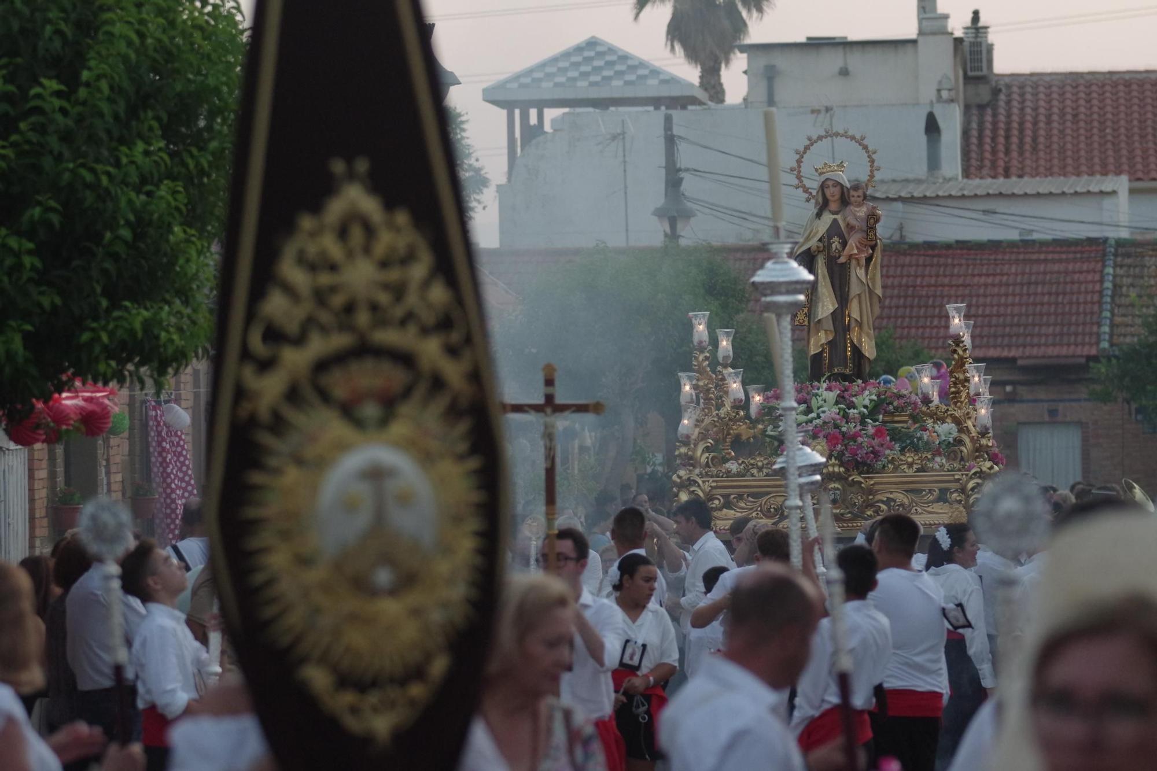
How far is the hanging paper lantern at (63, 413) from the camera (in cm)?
2107.6
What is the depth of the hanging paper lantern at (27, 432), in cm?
2001.5
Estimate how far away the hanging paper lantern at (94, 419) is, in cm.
2307.4
